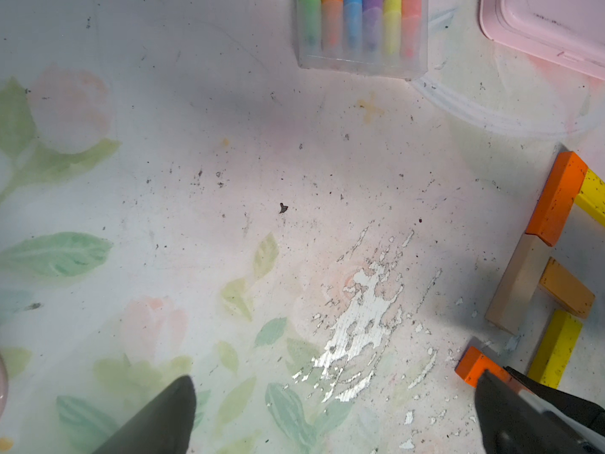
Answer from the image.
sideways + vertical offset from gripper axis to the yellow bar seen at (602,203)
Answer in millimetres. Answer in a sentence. To line the gripper up with the yellow bar seen at (602,203) in its own frame, it should move 285 millimetres to the right and 38 millimetres down.
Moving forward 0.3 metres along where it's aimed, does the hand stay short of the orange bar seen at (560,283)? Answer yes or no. No.
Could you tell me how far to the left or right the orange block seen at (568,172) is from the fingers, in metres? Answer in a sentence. The side offset from the fingertips to the orange block seen at (568,172) works out to 0.232 metres to the right.
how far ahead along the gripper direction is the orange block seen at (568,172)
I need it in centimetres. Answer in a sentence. Along where the gripper points, the separation between its tips and the orange block seen at (568,172) is 20.8 centimetres.
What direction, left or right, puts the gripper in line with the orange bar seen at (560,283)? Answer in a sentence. Compared with the jaws, the orange bar seen at (560,283) is off to the right.
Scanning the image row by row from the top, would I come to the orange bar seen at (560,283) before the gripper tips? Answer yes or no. Yes.
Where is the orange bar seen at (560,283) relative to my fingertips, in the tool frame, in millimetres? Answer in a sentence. In the end effector's frame, the offset from the fingertips to the orange bar seen at (560,283) is 231 millimetres to the right, 101 millimetres down and 169 millimetres forward.
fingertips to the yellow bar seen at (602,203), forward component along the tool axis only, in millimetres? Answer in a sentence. Projected onto the approach axis, the distance from the fingertips to the yellow bar seen at (602,203) comes to 214 millimetres.
